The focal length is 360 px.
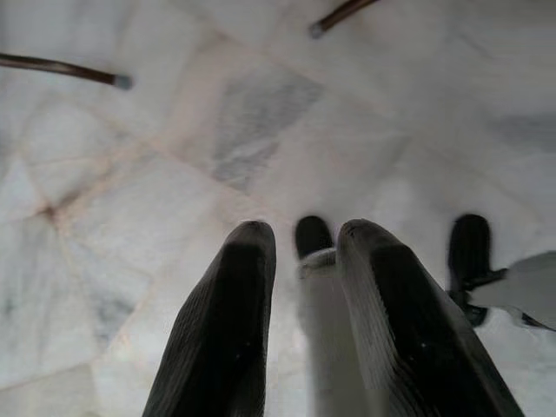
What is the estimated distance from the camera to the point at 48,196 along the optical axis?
0.708 metres

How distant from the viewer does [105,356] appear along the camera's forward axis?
0.697m

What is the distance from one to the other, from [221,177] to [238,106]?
0.457 feet

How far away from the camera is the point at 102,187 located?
27.41 inches

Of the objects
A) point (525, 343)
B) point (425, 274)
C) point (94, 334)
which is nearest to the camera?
point (425, 274)

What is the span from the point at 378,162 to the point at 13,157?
73.5 cm

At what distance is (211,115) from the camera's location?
0.675 meters

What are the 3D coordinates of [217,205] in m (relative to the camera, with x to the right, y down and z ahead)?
(-0.122, -0.005, 0.675)

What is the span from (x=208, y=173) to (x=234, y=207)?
82 mm

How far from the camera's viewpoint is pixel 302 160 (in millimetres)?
659

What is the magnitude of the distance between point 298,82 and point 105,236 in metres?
0.482

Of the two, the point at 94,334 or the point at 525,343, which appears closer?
the point at 525,343

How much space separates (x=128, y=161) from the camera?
691 mm

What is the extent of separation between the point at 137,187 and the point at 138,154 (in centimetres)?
6.5

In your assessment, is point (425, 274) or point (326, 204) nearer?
point (425, 274)

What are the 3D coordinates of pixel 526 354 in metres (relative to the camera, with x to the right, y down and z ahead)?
(0.438, 0.260, 0.626)

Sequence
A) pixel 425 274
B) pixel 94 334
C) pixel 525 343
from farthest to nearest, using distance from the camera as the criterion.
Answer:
pixel 94 334 → pixel 525 343 → pixel 425 274

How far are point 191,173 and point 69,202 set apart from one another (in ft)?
0.849

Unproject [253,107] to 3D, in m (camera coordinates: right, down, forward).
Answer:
(-0.053, -0.191, 0.668)

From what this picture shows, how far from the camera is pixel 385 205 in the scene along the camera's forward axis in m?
0.646

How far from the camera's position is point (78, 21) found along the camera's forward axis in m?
0.797

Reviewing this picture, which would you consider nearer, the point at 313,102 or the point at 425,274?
the point at 425,274

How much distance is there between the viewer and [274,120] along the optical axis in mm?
664
